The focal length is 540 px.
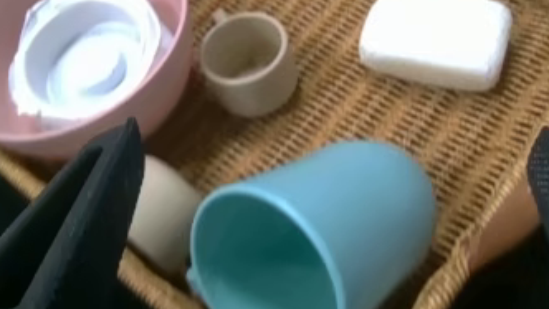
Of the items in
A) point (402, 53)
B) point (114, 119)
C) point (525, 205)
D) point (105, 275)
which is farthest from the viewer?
point (402, 53)

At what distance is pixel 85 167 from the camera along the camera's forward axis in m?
0.105

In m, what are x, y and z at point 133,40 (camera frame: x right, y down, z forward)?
(-0.087, -0.071, 0.340)

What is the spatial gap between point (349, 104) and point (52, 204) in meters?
0.263

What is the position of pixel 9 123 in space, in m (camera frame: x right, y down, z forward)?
(-0.157, -0.019, 0.325)

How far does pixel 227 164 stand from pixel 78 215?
24.6 cm

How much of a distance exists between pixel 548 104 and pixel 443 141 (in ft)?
0.206

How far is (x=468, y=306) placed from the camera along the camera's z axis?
0.883ft

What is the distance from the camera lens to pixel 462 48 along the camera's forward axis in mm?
304

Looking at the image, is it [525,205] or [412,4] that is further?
[412,4]

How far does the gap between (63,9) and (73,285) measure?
0.943 feet

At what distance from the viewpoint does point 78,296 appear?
0.089 m

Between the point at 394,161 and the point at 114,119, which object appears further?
the point at 114,119

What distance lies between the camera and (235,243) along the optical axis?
0.240m

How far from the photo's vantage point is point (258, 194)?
20.8cm

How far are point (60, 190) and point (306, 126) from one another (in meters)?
0.248

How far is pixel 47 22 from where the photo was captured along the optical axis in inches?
13.13

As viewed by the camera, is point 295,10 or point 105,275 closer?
point 105,275

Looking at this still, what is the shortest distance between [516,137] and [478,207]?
0.162 ft

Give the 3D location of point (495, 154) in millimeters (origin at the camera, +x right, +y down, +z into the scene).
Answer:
(127, 0, 302)

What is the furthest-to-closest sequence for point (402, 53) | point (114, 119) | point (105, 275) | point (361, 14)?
point (361, 14), point (402, 53), point (114, 119), point (105, 275)

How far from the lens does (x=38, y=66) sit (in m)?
0.335

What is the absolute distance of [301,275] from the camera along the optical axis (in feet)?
0.799
